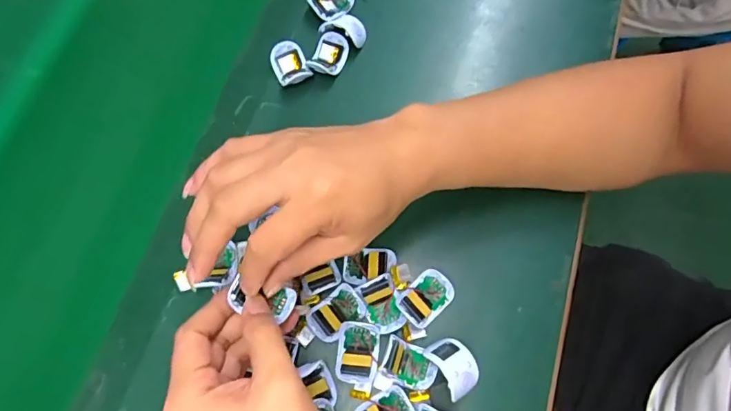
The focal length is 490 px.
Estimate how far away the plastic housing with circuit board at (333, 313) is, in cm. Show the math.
Opposite edges: (313, 333), (358, 295)
True size: about 4.4 cm
Size in the image = sqrt((358 - 313)^2 + (333 - 295)^2) = 59 px
Depth = focal length * true size / size in the image = 490 * 4.4 / 59 = 36.5 cm
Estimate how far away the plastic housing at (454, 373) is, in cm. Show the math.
Opposite edges: (438, 340), (469, 392)
True size: about 4.3 cm
Size in the image = sqrt((469 - 438)^2 + (392 - 340)^2) = 61 px
Depth = focal length * true size / size in the image = 490 * 4.3 / 61 = 34.5 cm
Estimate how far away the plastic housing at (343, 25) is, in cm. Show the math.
Opposite edges: (320, 25), (364, 44)
True size: about 4.5 cm
Size in the image = sqrt((364 - 320)^2 + (44 - 25)^2) = 48 px
Depth = focal length * true size / size in the image = 490 * 4.5 / 48 = 45.9 cm
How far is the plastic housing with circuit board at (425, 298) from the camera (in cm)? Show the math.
Opposite edges: (405, 316), (448, 279)
True size: about 4.3 cm
Size in the image = sqrt((448 - 405)^2 + (316 - 279)^2) = 57 px
Depth = focal length * true size / size in the image = 490 * 4.3 / 57 = 37.0 cm
